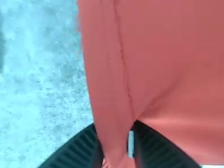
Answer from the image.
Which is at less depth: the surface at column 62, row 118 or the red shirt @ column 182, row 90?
The red shirt @ column 182, row 90

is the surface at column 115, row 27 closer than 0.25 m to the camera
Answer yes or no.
Yes

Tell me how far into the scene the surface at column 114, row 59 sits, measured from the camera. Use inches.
5.3 in

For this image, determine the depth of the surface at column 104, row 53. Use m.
0.133 m

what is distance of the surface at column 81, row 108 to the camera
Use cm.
16.3 cm

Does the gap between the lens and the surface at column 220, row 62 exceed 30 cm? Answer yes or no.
No

